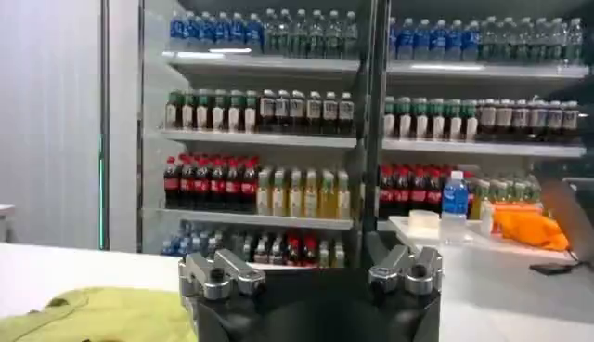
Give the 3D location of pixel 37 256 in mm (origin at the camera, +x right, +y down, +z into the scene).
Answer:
(-543, 162, 627)

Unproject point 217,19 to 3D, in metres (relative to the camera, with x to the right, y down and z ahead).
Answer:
(-0.390, -0.734, 1.432)

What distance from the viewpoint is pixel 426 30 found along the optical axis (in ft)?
4.482

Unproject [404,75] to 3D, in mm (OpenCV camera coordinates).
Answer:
(471, -460, 1395)

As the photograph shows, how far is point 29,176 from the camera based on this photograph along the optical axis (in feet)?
6.708

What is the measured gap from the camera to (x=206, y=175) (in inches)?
54.72

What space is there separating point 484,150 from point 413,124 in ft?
1.042

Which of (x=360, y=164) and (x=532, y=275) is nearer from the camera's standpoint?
(x=532, y=275)

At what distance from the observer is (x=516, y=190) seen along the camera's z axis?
1.324 m

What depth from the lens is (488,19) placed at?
1.350 m

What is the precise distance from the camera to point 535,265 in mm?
698

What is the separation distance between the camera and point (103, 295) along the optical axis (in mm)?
418

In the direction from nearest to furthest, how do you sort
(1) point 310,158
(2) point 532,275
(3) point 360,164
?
(2) point 532,275
(3) point 360,164
(1) point 310,158

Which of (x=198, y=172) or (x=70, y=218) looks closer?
(x=198, y=172)

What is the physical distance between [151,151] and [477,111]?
1.841 meters

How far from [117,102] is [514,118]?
2228 mm

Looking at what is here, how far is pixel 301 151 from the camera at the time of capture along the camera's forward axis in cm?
167.1

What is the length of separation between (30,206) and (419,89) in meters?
2.563

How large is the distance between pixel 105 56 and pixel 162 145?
673 mm

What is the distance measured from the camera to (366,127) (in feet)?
3.969

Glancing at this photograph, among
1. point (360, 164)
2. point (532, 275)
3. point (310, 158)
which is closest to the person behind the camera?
point (532, 275)

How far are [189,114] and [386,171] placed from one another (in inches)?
36.34
